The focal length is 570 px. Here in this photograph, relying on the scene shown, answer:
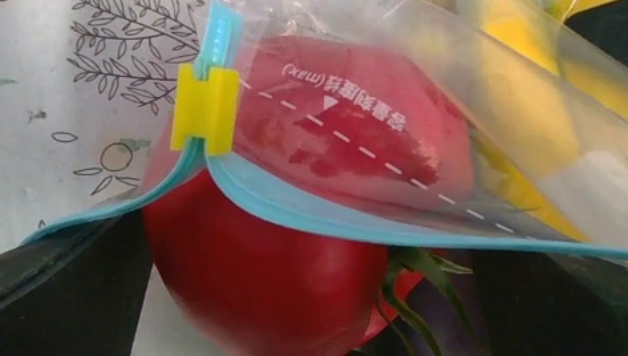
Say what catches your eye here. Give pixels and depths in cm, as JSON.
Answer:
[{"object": "red tomato", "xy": [284, 271], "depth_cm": 12.5}, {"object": "yellow slider", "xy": [205, 109], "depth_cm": 10.6}, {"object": "strip", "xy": [352, 218], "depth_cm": 11.3}]

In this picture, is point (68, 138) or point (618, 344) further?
point (68, 138)

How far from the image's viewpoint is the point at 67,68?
0.15 metres

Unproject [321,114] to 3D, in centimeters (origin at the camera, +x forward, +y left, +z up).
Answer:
(12.3, -0.2, 1.4)

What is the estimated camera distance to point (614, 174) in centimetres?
13.6

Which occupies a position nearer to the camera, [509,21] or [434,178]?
[434,178]

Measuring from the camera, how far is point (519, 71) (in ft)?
0.47

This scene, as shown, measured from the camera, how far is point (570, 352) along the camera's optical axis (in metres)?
0.09

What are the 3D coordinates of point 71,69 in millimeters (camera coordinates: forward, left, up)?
(146, 63, 28)

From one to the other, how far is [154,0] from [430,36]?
7.6 cm

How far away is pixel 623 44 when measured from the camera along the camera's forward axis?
160 millimetres

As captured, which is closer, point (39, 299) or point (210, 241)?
point (39, 299)

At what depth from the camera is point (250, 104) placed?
0.12 metres

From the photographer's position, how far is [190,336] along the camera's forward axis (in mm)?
180

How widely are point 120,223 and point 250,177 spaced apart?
0.03 m

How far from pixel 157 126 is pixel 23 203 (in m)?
0.04

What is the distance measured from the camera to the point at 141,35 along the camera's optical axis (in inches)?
6.02

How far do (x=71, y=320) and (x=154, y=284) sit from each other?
7.1 cm
